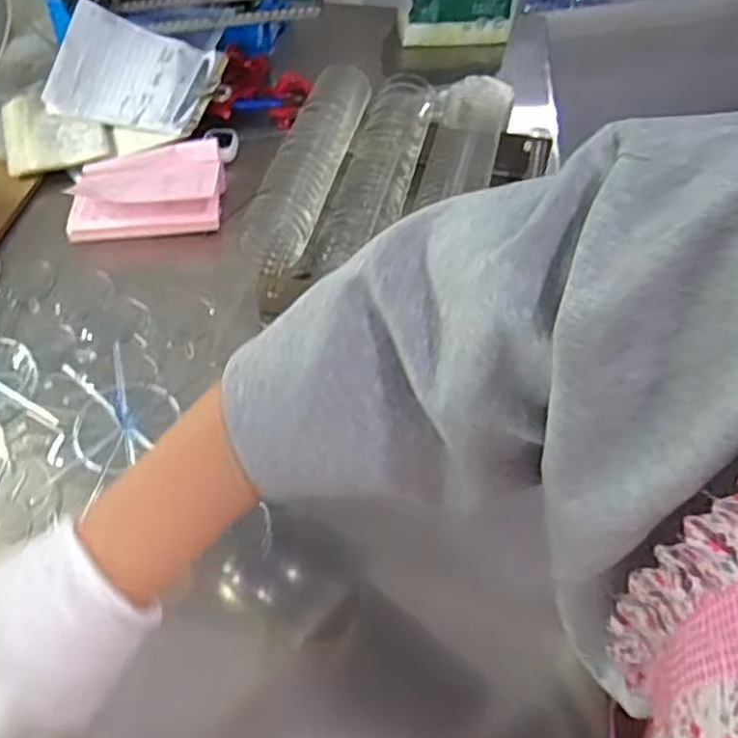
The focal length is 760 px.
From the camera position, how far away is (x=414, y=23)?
111.0cm

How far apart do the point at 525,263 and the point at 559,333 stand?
0.04m

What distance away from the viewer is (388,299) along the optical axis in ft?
1.16

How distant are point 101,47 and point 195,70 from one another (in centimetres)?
12.6

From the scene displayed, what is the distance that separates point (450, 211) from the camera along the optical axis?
1.190 feet

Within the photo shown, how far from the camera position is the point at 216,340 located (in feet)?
2.47

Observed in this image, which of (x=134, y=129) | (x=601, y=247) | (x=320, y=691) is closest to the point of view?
(x=601, y=247)

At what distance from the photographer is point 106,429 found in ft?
2.21

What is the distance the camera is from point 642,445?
0.30 m

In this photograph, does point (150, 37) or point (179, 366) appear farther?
point (150, 37)

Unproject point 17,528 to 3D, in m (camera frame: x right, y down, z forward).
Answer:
(-0.292, 0.132, 0.622)

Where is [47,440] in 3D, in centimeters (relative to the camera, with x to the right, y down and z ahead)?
(-28.9, 6.4, 66.6)

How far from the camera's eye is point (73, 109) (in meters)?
0.94

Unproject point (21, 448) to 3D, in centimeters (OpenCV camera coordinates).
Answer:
(-31.2, 7.1, 66.4)

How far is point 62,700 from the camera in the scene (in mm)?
359

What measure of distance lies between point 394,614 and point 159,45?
750mm

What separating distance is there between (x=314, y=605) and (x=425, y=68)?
801 mm

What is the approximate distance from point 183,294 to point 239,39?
46.2 centimetres

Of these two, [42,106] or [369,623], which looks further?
[42,106]

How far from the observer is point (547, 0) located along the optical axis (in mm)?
2007

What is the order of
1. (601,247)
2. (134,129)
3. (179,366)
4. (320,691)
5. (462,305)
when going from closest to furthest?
(601,247)
(462,305)
(179,366)
(320,691)
(134,129)

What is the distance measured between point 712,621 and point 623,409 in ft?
0.27

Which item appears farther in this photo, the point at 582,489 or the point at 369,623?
the point at 369,623
